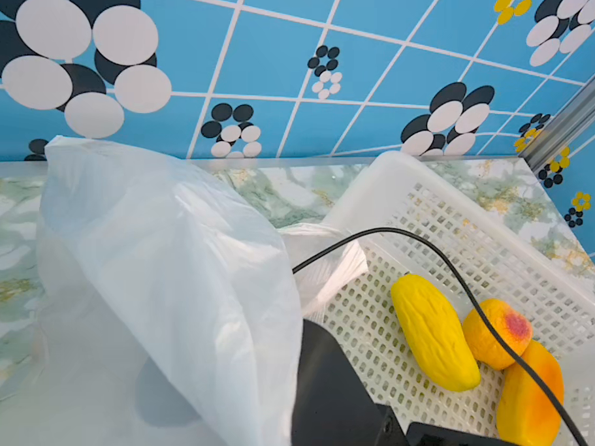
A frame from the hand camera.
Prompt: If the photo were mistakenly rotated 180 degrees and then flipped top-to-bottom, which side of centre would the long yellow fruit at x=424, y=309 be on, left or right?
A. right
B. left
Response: B

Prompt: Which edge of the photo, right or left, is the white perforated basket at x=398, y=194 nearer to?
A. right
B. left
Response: A

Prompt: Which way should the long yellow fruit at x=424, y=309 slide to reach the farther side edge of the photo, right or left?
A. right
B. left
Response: B

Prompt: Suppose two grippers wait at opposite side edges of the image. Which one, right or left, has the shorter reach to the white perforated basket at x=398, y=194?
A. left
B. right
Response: B

